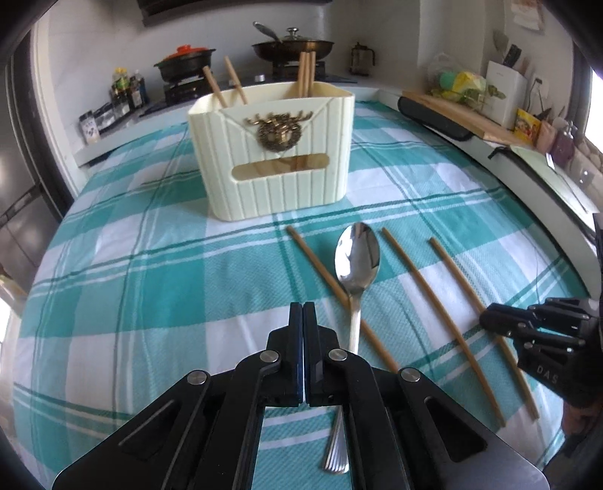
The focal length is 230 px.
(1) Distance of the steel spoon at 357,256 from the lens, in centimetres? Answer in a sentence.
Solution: In camera coordinates, the steel spoon at 357,256 has a depth of 18.9 cm.
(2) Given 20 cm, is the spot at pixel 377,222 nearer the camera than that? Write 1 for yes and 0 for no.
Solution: 0
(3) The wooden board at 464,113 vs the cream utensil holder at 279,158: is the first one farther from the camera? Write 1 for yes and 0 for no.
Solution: 1
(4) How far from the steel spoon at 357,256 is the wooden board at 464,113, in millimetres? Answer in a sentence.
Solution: Measured in 3D, the distance from the wooden board at 464,113 to the steel spoon at 357,256 is 540 mm.
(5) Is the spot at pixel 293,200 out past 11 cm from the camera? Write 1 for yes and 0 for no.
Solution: 1
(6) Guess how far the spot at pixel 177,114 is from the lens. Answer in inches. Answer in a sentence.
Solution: The distance between the lens and the spot at pixel 177,114 is 20.0 in.
